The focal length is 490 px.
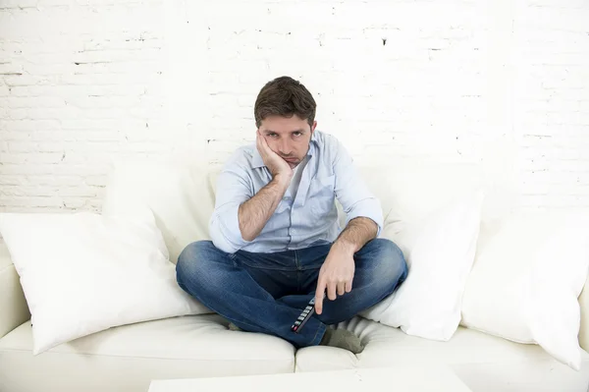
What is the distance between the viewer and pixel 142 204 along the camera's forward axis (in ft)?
6.41

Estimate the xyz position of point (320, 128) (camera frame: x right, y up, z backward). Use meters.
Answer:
(0.13, 0.34, -2.43)

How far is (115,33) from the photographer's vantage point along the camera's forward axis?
95.0 inches

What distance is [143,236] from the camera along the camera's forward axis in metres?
1.79

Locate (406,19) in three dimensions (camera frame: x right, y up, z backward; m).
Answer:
(0.55, 0.86, -2.38)

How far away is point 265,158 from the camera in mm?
1845

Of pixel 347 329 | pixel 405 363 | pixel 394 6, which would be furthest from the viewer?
pixel 394 6

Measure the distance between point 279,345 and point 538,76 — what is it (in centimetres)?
189

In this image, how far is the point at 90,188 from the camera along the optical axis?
8.36ft

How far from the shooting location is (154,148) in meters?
2.49

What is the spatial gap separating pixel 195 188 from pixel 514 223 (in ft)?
4.08

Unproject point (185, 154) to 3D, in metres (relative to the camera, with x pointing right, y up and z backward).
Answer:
(-0.55, 0.21, -2.48)

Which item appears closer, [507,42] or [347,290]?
[347,290]

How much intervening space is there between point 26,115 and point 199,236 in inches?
48.6

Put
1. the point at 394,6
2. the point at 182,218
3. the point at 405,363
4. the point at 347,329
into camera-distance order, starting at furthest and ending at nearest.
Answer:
1. the point at 394,6
2. the point at 182,218
3. the point at 347,329
4. the point at 405,363

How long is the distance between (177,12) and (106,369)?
5.56 ft

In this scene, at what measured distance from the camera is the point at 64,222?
64.8 inches

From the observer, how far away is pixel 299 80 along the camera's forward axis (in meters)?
2.41

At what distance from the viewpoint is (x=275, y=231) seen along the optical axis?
192 centimetres

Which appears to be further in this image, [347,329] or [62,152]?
[62,152]

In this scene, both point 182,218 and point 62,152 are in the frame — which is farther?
point 62,152

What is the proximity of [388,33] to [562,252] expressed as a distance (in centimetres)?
136

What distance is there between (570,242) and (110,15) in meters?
2.22
